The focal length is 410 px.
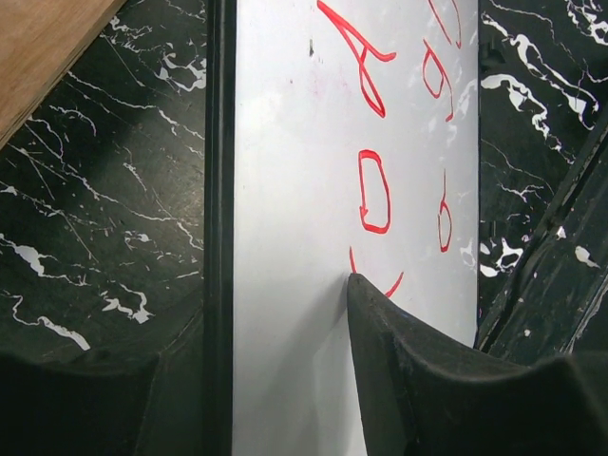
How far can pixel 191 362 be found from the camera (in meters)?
0.085

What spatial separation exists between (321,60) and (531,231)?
0.318 meters

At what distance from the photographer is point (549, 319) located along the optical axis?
374 mm

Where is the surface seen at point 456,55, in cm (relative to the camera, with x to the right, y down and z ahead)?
(10.5, -11.9, 28.4)

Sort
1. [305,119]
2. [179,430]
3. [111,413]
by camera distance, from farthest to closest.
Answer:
[305,119], [179,430], [111,413]

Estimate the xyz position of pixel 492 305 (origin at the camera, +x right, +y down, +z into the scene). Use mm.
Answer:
(167, 69, 365)

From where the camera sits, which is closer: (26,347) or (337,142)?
(337,142)

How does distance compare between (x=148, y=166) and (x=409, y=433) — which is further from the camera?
(x=148, y=166)

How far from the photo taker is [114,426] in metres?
0.054

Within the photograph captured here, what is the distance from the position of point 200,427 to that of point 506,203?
0.349m

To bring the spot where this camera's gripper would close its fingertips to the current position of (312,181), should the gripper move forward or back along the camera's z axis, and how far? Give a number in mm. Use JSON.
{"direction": "back", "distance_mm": 21}

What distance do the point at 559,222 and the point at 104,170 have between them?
39.5 cm

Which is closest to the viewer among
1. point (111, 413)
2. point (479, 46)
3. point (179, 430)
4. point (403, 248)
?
point (111, 413)

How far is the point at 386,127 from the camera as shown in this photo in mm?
177

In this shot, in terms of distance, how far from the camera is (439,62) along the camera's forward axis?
0.247 meters

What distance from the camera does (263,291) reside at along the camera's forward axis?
0.355ft

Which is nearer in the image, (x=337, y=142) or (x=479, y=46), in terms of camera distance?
(x=337, y=142)

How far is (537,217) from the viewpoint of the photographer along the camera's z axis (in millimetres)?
373

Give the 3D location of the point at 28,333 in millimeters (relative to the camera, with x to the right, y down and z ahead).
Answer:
(-209, 80, 303)

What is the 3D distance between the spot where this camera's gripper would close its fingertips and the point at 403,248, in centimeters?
6.9

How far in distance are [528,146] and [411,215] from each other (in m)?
0.236

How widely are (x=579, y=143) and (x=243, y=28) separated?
390 millimetres

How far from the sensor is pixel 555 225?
0.377 meters

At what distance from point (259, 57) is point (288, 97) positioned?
0.57 inches

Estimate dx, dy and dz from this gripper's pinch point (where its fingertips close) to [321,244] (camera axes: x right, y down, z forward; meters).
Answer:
(0.011, -0.014, -0.017)

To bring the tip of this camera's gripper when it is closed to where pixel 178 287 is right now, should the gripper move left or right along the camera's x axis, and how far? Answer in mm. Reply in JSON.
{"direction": "left", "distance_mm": 94}

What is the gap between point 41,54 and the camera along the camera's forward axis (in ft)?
0.982
